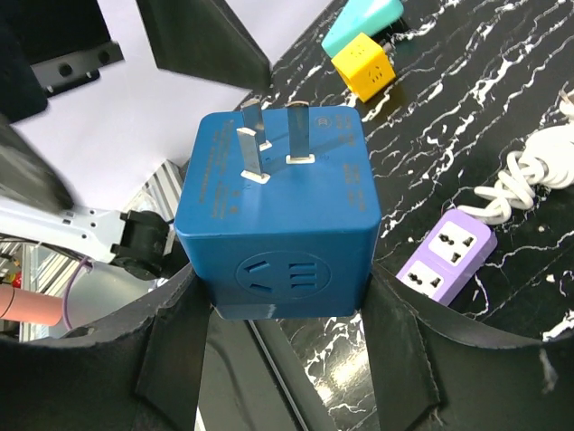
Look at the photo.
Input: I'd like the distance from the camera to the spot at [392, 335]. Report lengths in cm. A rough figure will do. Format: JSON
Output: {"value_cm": 10}
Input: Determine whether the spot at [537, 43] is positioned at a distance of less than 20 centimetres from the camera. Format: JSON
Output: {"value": false}
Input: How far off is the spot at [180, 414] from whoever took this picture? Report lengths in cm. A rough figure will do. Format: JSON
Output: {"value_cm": 10}
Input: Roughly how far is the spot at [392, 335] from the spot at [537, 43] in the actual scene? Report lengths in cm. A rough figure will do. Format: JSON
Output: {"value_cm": 48}
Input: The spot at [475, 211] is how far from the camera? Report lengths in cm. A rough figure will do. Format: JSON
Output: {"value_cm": 34}
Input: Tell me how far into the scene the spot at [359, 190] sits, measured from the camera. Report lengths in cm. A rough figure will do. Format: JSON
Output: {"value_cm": 10}
